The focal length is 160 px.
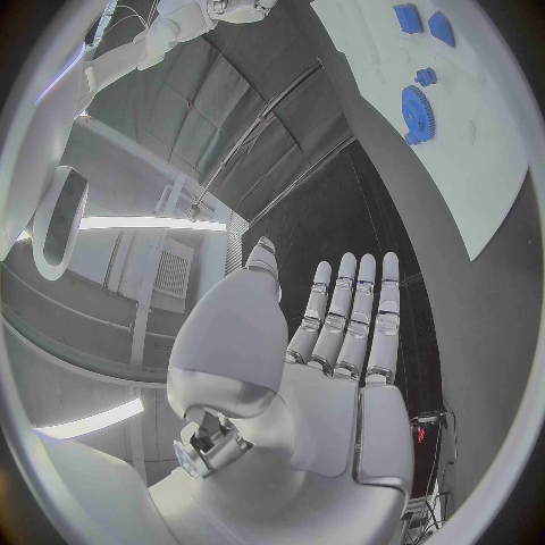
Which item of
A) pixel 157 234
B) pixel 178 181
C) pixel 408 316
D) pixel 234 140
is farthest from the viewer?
pixel 178 181

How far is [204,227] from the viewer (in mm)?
1443

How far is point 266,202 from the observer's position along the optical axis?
135.9 centimetres

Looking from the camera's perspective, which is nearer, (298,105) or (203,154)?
(298,105)

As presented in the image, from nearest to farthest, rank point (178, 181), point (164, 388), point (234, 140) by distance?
1. point (234, 140)
2. point (164, 388)
3. point (178, 181)

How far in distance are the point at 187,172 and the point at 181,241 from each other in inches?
47.29

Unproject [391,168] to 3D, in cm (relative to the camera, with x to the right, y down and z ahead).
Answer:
(31.4, -22.7, 31.1)

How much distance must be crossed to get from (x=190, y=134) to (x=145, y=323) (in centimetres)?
153.6

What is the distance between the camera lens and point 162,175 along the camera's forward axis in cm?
208.0

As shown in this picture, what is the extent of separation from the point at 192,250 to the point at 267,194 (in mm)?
1430

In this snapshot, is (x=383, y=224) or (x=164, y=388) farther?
(x=164, y=388)

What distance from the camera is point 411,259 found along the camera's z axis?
1.898 ft

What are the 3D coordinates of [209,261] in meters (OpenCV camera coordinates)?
(-0.898, -0.129, 2.016)

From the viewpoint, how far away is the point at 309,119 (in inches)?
32.46

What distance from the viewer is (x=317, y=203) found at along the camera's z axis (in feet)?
2.99

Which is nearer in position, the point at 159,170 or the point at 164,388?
the point at 164,388

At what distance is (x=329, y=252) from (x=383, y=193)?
40.3 centimetres

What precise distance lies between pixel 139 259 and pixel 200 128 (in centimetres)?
156.5

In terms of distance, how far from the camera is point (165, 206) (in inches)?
85.74

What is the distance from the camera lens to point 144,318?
1308mm

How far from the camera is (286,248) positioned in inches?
39.08

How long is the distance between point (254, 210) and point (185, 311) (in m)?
1.37

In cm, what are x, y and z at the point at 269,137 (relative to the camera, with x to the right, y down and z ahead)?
(-3.6, -77.2, 94.2)
